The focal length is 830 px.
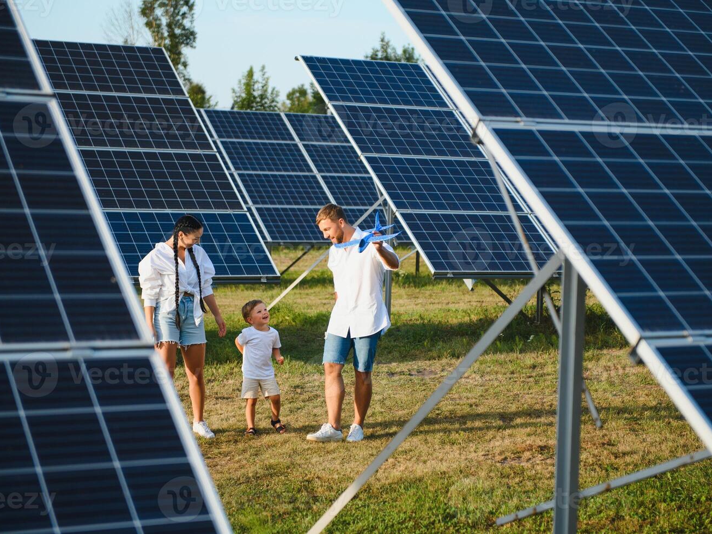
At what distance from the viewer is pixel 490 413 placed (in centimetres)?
943

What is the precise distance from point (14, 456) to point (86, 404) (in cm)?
31

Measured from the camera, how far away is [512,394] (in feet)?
33.5

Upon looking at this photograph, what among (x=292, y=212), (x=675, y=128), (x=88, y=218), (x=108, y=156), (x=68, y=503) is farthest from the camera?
(x=292, y=212)

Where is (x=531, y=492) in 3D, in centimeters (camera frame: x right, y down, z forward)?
(147, 188, 694)

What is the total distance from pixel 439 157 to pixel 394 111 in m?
1.51

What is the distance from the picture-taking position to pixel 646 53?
6.10m

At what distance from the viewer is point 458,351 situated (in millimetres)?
12494

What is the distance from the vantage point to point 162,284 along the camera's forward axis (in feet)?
27.0

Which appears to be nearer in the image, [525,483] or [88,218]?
[88,218]

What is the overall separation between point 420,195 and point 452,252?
1466mm

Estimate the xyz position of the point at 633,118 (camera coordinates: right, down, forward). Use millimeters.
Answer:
(1788, -957, 5351)

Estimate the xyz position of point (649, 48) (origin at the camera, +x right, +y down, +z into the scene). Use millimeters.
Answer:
(2174, -1619, 6156)

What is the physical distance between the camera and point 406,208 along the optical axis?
12.9 m

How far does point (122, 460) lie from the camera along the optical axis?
9.94ft

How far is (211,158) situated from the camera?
503 inches

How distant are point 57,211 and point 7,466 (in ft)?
4.08

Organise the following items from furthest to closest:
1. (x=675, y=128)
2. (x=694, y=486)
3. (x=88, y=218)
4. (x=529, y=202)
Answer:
(x=694, y=486) > (x=675, y=128) > (x=529, y=202) > (x=88, y=218)

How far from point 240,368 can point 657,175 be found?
7.52 meters

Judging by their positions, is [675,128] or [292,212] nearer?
[675,128]

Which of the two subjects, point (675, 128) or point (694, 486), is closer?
point (675, 128)

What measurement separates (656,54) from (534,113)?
1547mm

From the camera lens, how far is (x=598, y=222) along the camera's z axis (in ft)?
14.6
